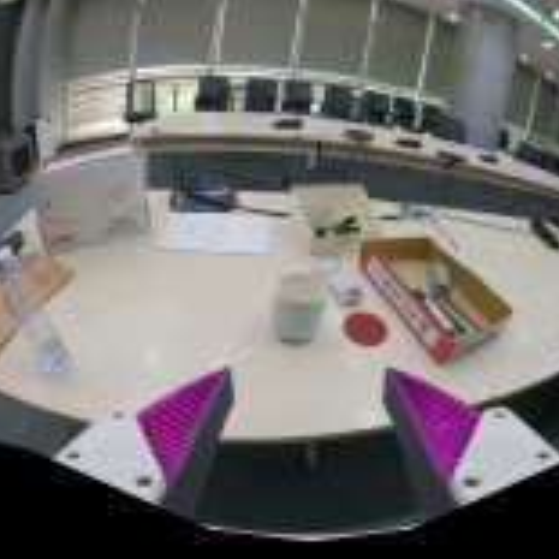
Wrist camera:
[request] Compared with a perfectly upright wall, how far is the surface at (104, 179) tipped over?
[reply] Approx. 1 deg
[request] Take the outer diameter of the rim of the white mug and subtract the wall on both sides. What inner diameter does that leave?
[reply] Approx. 7.4 centimetres
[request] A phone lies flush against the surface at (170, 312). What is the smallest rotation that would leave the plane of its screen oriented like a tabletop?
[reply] Approx. 0 deg
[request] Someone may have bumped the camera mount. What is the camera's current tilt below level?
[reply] Approx. 38 deg
